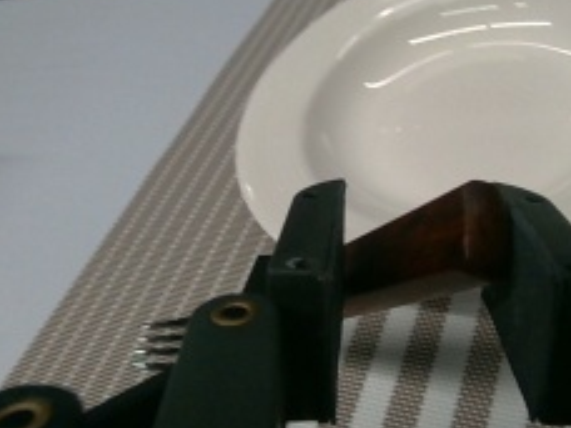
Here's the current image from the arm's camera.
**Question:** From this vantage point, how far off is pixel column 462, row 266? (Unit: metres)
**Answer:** 0.087

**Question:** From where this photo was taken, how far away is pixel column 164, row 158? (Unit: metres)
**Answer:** 0.341

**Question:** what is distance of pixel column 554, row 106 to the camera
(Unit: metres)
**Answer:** 0.230

